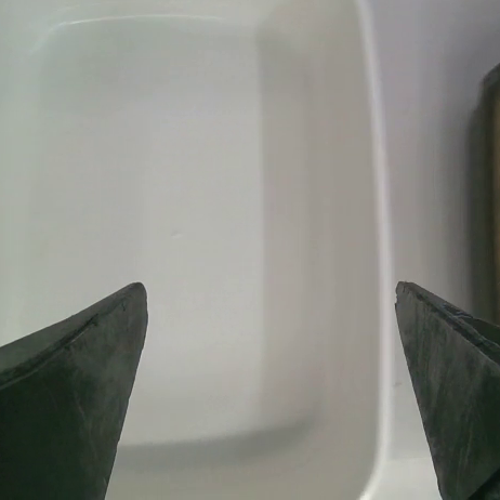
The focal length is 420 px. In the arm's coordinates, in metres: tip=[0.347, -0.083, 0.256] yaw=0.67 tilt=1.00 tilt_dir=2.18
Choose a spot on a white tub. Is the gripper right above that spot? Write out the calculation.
White tub: at (173, 136)
Going straight down, the gripper lands at: (253, 292)
Error right in the picture ≈ -0.074 m
Error up in the picture ≈ 0.144 m
Picture right, in the arm's axes = (cos(yaw), sin(yaw)) = (cos(0.67), sin(0.67)) = (0.784, 0.621)
Picture up, in the arm's axes = (-sin(yaw), cos(yaw)) = (-0.621, 0.784)
Move = error right × picture right + error up × picture up = -0.074 × (0.784, 0.621) + 0.144 × (-0.621, 0.784) = (-0.147, 0.067) m
New position = tip + move = (0.347, -0.083) + (-0.147, 0.067) = (0.200, -0.016) m
Distance to move = √((-0.147)² + 0.067²) = 0.162 m
Lined up (within 0.02 m)? 0.162 ≥ 0.02, so no
